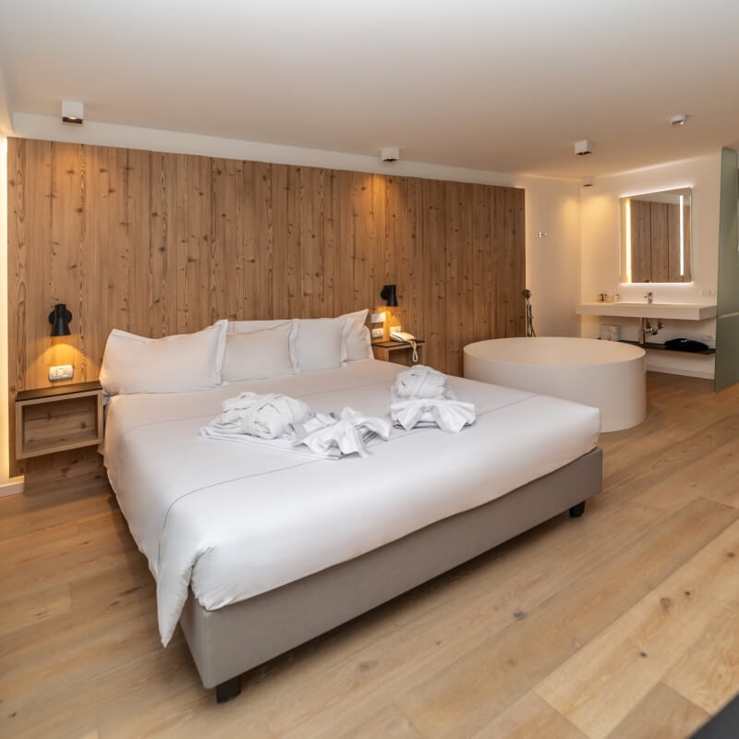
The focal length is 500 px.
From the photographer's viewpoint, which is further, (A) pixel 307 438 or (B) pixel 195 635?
(A) pixel 307 438

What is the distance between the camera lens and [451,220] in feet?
16.2

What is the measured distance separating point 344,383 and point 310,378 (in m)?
0.30

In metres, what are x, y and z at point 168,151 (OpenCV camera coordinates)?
(-1.42, -1.55, 3.54)

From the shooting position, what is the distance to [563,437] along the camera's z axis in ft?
7.61

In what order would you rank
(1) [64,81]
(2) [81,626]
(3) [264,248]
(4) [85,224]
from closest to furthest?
(2) [81,626] < (1) [64,81] < (4) [85,224] < (3) [264,248]

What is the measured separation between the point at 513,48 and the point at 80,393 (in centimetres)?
304

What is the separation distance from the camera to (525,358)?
17.5 feet

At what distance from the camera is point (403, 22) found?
87.0 inches

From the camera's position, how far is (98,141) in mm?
3307

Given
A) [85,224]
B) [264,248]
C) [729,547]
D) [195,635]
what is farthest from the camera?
[264,248]

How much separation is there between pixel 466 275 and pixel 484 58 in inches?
104

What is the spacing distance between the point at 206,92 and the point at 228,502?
2508 mm

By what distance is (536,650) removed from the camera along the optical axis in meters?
1.69

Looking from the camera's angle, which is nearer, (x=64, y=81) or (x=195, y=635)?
(x=195, y=635)

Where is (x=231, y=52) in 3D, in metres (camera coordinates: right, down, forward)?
(-0.68, -1.56, 2.46)

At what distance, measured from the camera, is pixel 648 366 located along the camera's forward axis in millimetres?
6012

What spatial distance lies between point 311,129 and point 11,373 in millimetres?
2572

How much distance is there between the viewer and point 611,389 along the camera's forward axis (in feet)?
12.7

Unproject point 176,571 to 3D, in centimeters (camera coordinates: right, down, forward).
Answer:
(-55, 58, 144)

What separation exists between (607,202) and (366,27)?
4.71 m

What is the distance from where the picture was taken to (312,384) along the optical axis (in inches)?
130

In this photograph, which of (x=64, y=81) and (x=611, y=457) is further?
(x=611, y=457)
